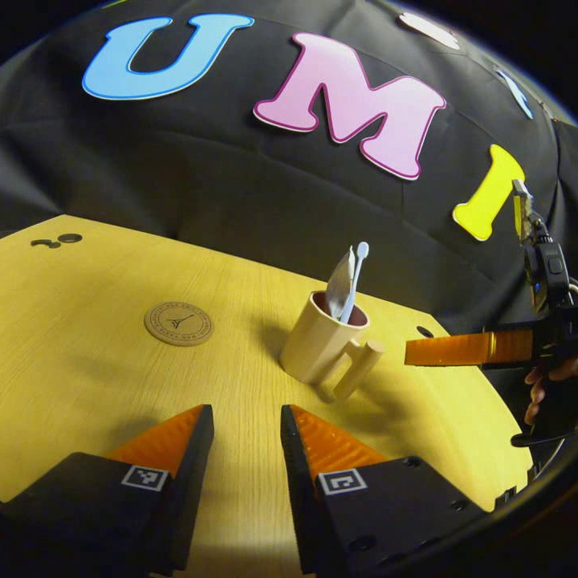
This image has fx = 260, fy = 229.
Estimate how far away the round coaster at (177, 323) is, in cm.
34.0
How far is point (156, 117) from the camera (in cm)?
34.1
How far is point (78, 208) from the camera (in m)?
0.481
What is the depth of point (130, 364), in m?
0.234
